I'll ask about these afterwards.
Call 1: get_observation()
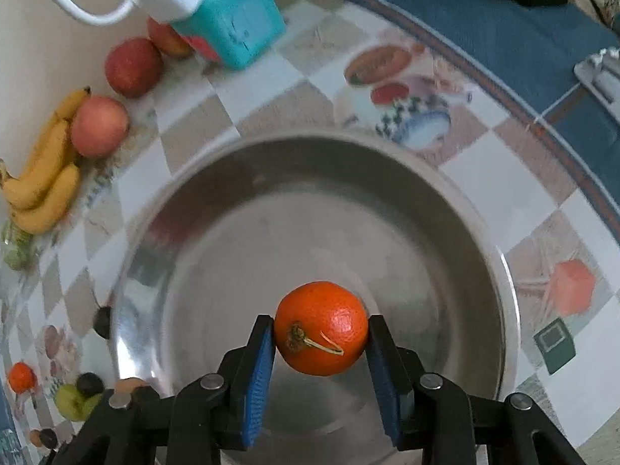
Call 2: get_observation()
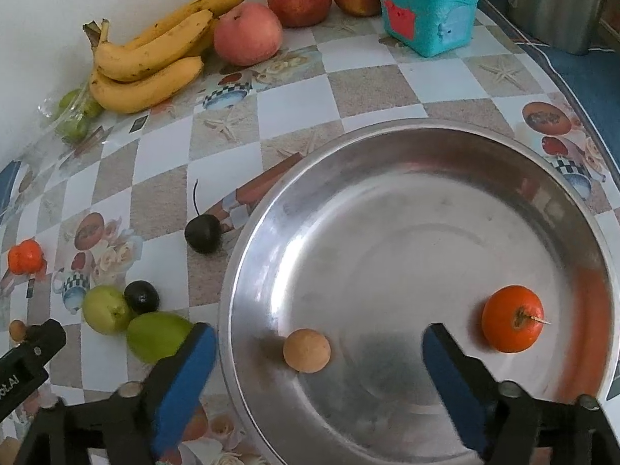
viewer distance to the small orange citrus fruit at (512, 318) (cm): 12.9
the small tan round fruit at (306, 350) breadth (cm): 2.7
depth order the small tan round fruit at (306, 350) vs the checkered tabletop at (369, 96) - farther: checkered tabletop
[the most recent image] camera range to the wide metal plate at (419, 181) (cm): 19.2
